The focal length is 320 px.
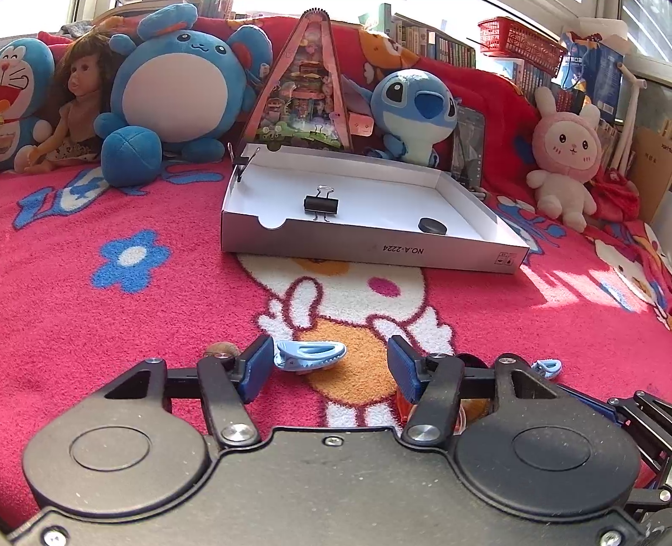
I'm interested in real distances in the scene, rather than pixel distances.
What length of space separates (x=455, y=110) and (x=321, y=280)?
0.399 meters

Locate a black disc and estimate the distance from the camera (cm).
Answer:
(433, 225), 34.3 cm

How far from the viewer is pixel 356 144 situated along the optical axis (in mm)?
469

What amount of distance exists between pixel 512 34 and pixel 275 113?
0.560m

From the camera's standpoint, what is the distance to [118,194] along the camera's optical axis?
27.9 cm

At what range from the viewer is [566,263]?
14.49 inches

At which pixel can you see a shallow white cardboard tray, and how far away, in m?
(369,252), 0.256 m

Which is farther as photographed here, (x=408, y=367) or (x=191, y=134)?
(x=191, y=134)

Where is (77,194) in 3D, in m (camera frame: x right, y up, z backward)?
(-0.295, 0.088, -0.263)

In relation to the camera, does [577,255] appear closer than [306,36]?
No

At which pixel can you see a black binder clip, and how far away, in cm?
(320, 205), 31.2 cm

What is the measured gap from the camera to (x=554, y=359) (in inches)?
8.24

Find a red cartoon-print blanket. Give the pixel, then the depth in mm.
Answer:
(547,328), 241 mm

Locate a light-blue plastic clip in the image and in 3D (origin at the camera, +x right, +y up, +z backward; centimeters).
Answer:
[309,356], at (-1.4, -4.3, -15.9)

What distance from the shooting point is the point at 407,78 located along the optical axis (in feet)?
1.328

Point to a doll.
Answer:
(81, 108)

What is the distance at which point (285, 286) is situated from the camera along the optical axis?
0.221m

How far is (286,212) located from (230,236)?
0.301 feet

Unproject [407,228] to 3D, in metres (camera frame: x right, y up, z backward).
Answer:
(0.078, 0.048, -0.337)

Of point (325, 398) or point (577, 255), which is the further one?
point (577, 255)

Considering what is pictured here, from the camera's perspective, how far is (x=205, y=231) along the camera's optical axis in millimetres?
257

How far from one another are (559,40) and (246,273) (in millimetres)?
1027

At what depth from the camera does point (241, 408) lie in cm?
7.0
